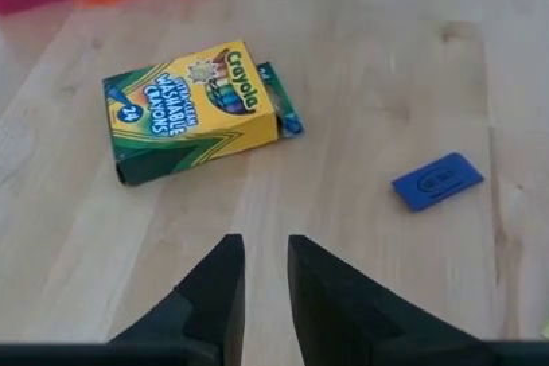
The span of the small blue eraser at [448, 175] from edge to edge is 2.1 centimetres.
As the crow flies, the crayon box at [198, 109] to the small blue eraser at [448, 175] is 14.7 centimetres.
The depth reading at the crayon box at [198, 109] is 26.1 centimetres.
